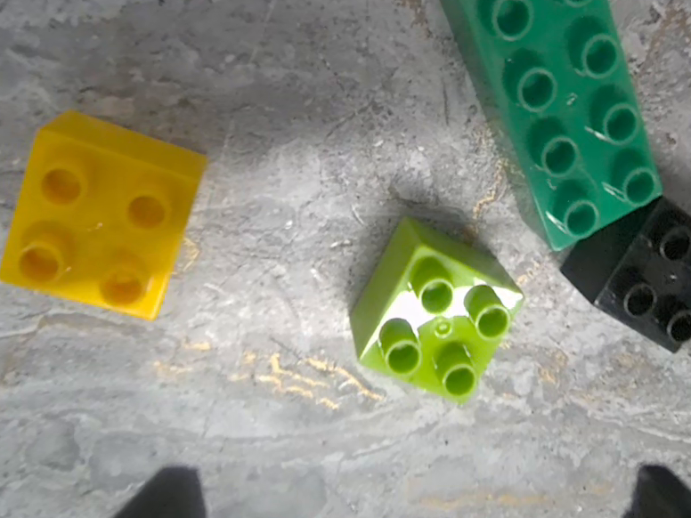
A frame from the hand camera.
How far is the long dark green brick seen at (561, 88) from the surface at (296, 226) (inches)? Roughly 2.9 in
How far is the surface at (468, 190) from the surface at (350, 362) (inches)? Roughly 2.2 in
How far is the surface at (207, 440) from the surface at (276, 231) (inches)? Roughly 2.3 in
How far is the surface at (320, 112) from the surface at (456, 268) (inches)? Roughly 1.9 in
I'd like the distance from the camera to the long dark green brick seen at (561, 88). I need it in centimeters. Roughly 12.9 cm
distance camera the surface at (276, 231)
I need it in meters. Roughly 0.156 m
